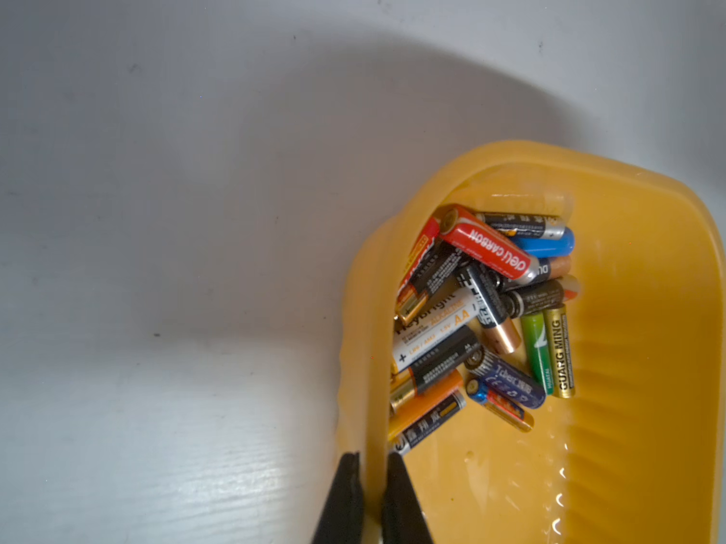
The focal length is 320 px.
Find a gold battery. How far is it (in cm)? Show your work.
Pixel: (555, 315)
Edges: (554, 307), (564, 397)
Size in the image = sqrt((564 - 554)^2 + (397 - 307)^2) = 91 px
Actual size: about 4.5 cm
Depth = focal length * actual size / size in the image = 320 * 4.5 / 91 = 15.8 cm
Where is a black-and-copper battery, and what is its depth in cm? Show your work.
Pixel: (471, 273)
Edges: (466, 262), (511, 352)
Size in the image = sqrt((511 - 466)^2 + (352 - 262)^2) = 101 px
Actual size: about 4.9 cm
Depth = focal length * actual size / size in the image = 320 * 4.9 / 101 = 15.5 cm
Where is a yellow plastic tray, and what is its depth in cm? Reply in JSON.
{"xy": [590, 495], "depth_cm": 17.8}
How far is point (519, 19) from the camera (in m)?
0.159
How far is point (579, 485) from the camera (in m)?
0.184
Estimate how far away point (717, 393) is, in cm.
13.5
